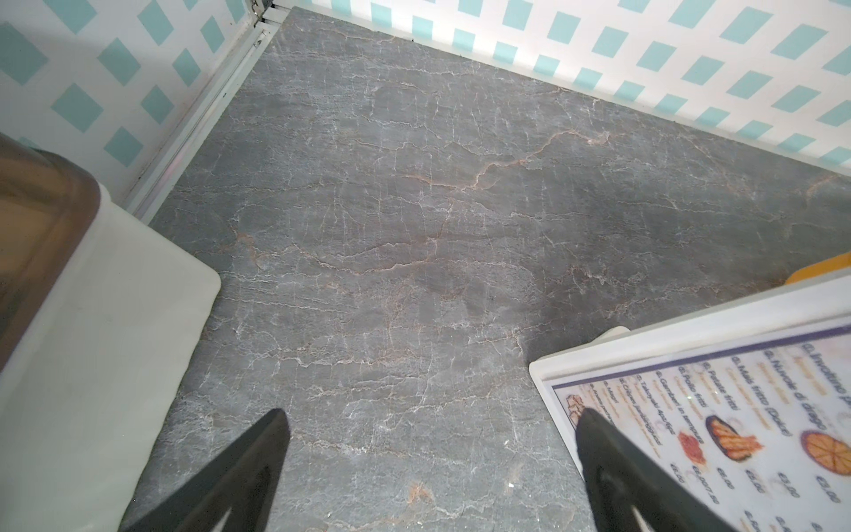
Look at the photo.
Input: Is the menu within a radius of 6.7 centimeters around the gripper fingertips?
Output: No
